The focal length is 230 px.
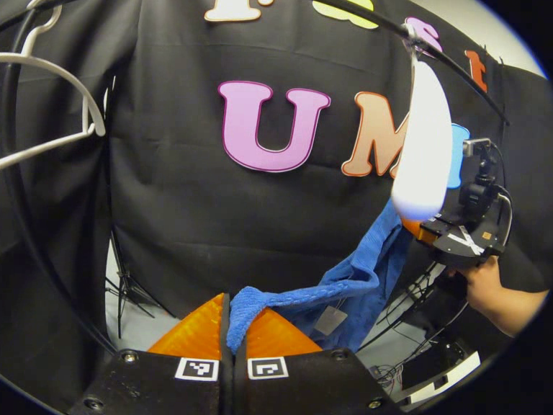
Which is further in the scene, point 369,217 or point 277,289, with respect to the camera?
point 277,289

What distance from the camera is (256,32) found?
18.48 inches

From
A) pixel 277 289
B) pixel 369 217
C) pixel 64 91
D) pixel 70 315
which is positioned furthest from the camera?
pixel 277 289

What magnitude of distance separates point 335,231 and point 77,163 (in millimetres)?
806

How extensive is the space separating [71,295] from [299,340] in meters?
0.696

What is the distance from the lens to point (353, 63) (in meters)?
0.524

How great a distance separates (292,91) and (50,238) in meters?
0.753

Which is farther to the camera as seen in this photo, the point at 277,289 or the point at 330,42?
the point at 277,289

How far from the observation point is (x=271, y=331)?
0.098 metres

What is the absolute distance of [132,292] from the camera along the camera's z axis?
0.883 m

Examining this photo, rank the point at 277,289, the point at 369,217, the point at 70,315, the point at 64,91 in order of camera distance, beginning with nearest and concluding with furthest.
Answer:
1. the point at 64,91
2. the point at 70,315
3. the point at 369,217
4. the point at 277,289

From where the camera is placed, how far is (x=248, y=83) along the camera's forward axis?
534 mm

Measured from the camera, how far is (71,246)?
1.356 feet

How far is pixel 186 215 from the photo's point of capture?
2.196ft

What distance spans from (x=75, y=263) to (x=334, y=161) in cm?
82.3

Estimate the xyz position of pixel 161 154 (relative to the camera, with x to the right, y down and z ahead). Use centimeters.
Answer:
(-32.2, -17.0, 57.8)

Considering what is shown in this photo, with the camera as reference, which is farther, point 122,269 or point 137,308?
point 137,308

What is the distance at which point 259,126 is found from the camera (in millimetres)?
592

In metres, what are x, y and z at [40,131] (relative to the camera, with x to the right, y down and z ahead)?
(-0.456, -0.167, 0.246)

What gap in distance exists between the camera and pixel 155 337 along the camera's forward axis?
2.833 feet

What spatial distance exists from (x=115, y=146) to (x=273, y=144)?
1.546ft

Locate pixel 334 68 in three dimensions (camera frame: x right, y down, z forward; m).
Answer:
(0.188, -0.436, 0.528)

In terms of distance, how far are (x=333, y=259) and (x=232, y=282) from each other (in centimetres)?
38.9
